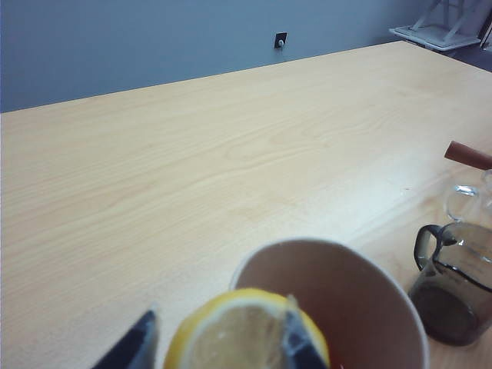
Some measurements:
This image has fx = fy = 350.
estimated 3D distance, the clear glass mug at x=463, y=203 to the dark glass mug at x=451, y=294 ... 18.2 centimeters
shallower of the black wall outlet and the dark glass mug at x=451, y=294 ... the dark glass mug
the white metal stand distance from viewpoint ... 273.8 centimeters
